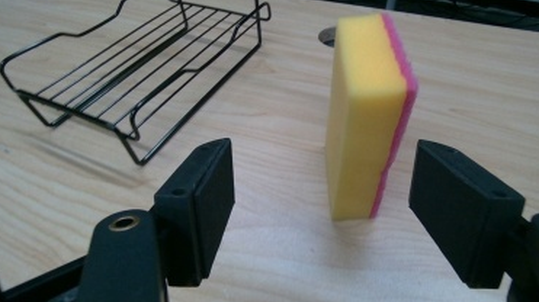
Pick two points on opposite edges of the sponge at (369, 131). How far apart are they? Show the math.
True size ≈ 12.3 cm
Edge pixels: (362, 218), (380, 15)
Apparent size = √((380 − 362)² + (218 − 15)²) = 204 px
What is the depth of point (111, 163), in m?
0.253
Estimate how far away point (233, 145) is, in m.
0.261
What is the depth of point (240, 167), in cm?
24.6
